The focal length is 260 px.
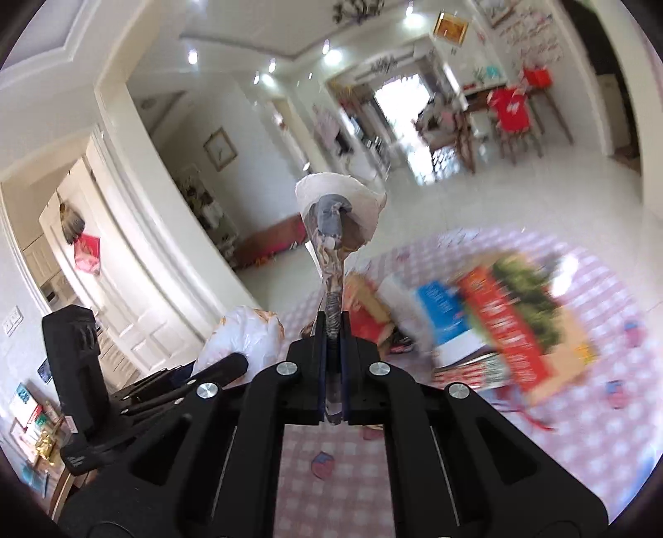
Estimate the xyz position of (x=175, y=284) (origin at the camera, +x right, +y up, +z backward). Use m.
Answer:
(-1.071, -0.204, -1.478)

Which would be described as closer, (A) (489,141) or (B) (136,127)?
(B) (136,127)

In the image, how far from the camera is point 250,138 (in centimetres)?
285.7

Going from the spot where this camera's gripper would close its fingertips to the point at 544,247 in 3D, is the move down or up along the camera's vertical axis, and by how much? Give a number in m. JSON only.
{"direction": "up", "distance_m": 0.045}

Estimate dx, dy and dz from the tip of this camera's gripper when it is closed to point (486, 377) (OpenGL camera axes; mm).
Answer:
(129, -68, -42)

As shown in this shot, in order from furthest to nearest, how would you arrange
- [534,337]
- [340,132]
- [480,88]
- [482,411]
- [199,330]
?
[340,132] → [480,88] → [199,330] → [534,337] → [482,411]

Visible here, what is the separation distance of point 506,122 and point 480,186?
0.760m

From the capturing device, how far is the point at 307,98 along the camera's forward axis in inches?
149.87

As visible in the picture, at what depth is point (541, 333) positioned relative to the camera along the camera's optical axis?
14.5 cm

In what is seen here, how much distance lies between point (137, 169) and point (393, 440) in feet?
6.031

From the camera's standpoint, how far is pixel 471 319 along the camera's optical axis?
0.714 feet

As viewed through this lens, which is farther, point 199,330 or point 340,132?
point 340,132

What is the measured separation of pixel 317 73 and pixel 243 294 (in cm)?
381.2

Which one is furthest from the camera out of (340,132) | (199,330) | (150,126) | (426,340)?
(340,132)

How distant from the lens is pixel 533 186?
1.572 m

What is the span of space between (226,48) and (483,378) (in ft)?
10.631

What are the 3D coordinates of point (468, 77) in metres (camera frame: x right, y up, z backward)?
(2.112, 2.802, -2.909)

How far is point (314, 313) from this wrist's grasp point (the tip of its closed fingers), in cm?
28.5

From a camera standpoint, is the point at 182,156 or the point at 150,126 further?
the point at 182,156

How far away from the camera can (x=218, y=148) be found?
2998 millimetres

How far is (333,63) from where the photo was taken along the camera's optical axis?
3413 mm

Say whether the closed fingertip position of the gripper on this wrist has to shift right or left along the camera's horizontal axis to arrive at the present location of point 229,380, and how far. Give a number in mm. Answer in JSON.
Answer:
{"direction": "left", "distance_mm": 73}

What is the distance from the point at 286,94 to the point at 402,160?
8.051 feet

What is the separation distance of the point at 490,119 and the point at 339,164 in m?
2.609

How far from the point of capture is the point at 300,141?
3.789m

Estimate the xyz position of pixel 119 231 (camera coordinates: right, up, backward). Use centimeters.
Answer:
(-147.9, 15.6, -130.1)

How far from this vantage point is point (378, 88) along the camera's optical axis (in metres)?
4.074
